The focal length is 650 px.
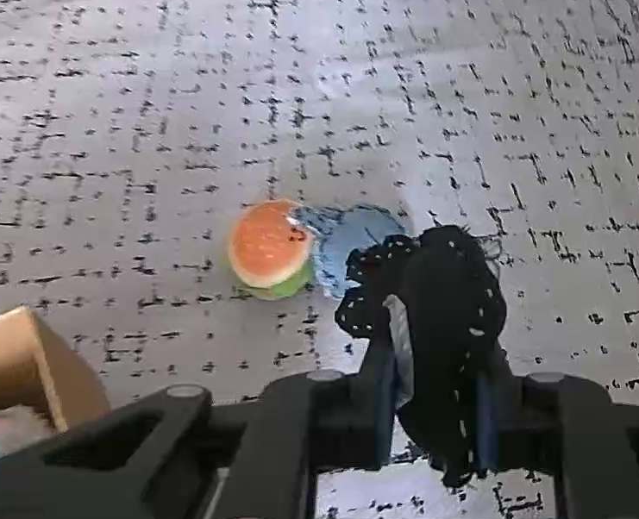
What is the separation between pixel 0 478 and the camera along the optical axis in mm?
70

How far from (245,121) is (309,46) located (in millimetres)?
101

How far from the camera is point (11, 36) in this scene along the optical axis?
1.696 feet

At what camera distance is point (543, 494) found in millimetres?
292

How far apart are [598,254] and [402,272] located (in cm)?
29.1

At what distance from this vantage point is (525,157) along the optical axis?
0.43m

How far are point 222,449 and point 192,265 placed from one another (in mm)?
299

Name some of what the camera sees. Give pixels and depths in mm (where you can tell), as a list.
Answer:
- black plush toy (444,301): 129 mm
- burger plush (269,248): 357 mm
- patterned bedspread (288,85): 488 mm
- blue denim plush (353,246)

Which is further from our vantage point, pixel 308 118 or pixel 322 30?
pixel 322 30

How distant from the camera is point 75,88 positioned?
1.591 ft

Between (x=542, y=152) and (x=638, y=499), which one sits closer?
(x=638, y=499)

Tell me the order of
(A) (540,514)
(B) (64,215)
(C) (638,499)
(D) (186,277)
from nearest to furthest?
(C) (638,499) → (A) (540,514) → (D) (186,277) → (B) (64,215)

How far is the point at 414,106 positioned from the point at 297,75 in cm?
10.1

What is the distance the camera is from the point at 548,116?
0.46m

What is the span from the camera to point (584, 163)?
0.42m

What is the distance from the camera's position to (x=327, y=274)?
13.83 inches

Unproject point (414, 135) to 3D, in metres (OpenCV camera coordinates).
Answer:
(0.065, -0.086, 0.439)

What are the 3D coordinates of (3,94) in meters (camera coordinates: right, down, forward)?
(-0.268, -0.127, 0.477)
